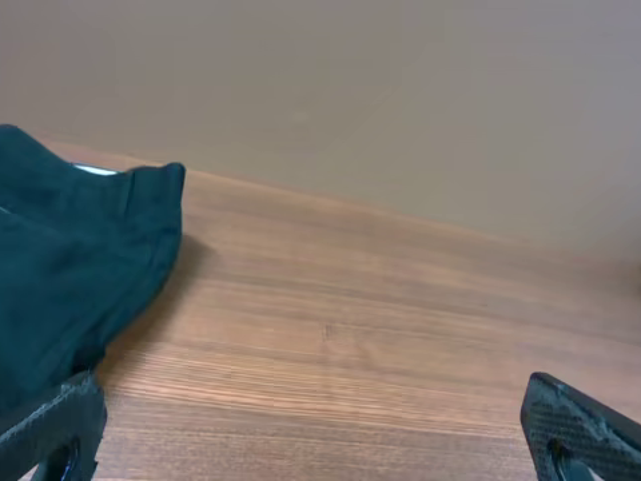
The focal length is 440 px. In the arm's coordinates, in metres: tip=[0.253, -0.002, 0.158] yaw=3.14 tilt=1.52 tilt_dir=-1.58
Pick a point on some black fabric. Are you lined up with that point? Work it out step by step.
Black fabric: at (36, 242)
Spot straight below the gripper: below the image
Offset right in the image ≈ -0.183 m
Offset up in the image ≈ 0.215 m
Image right, in the arm's axes = (cos(yaw), sin(yaw)) = (cos(3.14), sin(3.14)) = (-1.000, 0.002)
Image up, in the arm's axes = (-sin(yaw), cos(yaw)) = (-0.002, -1.000)
Move = offset right × image right + offset up × image up = -0.183 × (-1.000, 0.002) + 0.215 × (-0.002, -1.000) = (0.183, -0.215) m
Goal = tip + move = (0.253, -0.002) + (0.183, -0.215) = (0.436, -0.217) m
Distance to move = √(0.183² + (-0.215)²) = 0.282 m
Lined up (within 0.02 m)? 0.282 ≥ 0.02, so no
